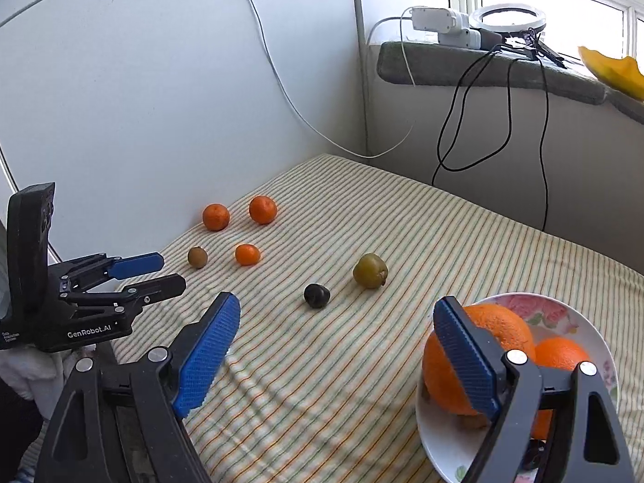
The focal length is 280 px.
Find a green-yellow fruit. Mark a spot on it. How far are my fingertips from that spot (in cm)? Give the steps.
Where the fingertips would meet: pixel (337, 300), depth: about 12.9 cm
Green-yellow fruit: pixel (369, 272), depth: about 26.2 cm
Ahead = object depth - fingertip depth = 26.2 - 12.9 = 13.3 cm
Right of the fingertips: about 3.1 cm
Down from the fingertips: about 1.1 cm
Distance = sqrt(ahead^2 + right^2 + down^2) = sqrt(13.3^2 + 3.1^2 + 1.1^2) = 13.7 cm
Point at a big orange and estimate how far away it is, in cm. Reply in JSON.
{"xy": [499, 320], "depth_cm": 13.7}
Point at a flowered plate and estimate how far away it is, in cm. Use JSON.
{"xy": [450, 445], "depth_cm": 12.7}
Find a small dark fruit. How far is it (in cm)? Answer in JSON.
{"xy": [315, 293], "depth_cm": 25.4}
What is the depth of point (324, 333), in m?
0.233
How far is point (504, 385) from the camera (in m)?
0.060
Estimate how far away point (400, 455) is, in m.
0.142
